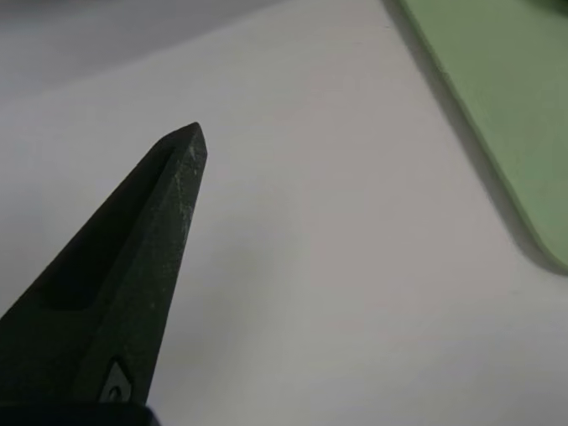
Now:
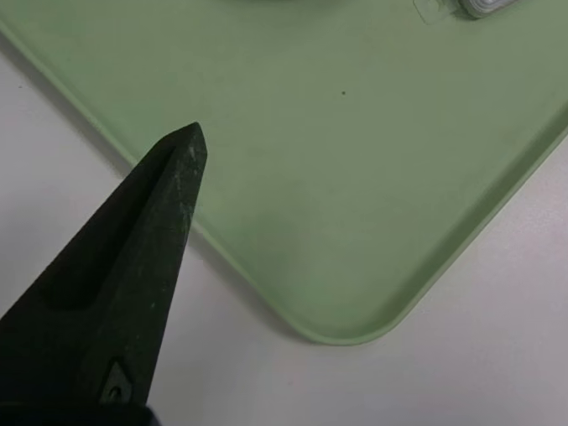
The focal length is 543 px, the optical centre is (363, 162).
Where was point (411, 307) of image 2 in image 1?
out of view
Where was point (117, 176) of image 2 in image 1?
[438, 104]
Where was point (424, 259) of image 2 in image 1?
out of view
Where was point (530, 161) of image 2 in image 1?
out of view
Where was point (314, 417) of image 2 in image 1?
[535, 322]
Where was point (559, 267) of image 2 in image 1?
out of view
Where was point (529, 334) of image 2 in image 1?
out of view
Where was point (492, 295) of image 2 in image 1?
out of view
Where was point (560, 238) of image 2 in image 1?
out of view
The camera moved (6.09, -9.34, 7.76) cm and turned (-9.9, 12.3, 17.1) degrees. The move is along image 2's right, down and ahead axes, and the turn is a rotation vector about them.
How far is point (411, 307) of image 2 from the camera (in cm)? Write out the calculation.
Same point in image 1: out of view, so can't triangulate
Depth by eye ≈ 23.3 cm
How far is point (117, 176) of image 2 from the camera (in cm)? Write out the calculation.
Same point in image 1: (438, 104)
Lens distortion: small
Without the rotation = (438, 104) rotated by (9.9, -12.3, -17.1) degrees = (287, 5)
Disparity in y = 5 − 176 = -171 px
Pixels from centre = 5 − 162 = -157 px
Depth = (focal length × move down − pixels from centre × move ahead) ÷ disparity = (543 × (-9.34) − (-157) × 7.76) ÷ (-171) = (-5071.62 − (-1218.32)) ÷ (-171) = -3853.3 ÷ (-171) = 22.5 cm
